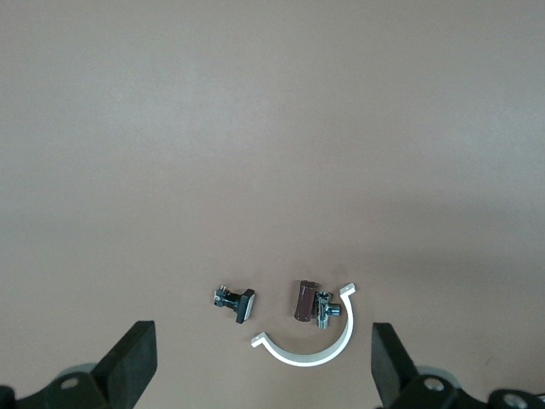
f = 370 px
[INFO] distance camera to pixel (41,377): 68.3cm
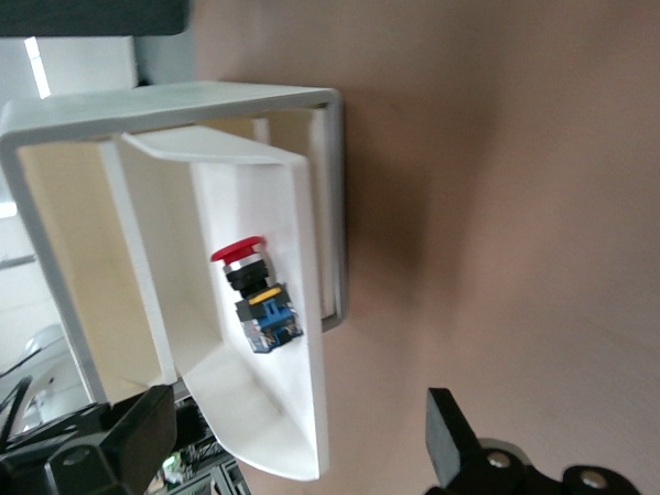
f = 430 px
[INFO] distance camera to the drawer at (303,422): 35.5cm
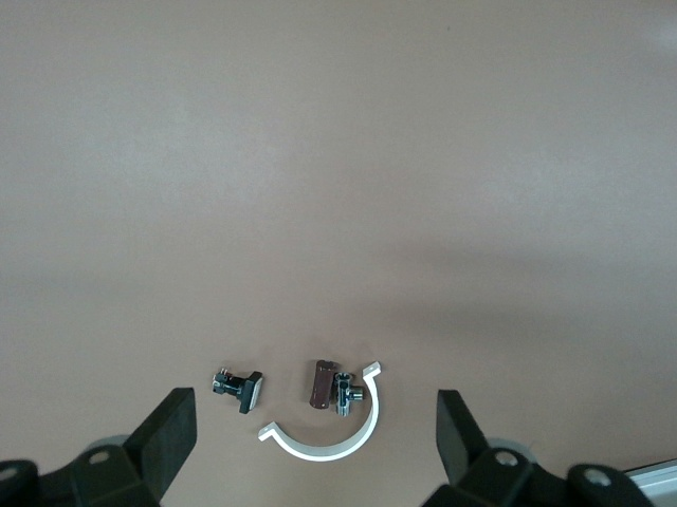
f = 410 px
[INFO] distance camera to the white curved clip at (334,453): 58.3cm
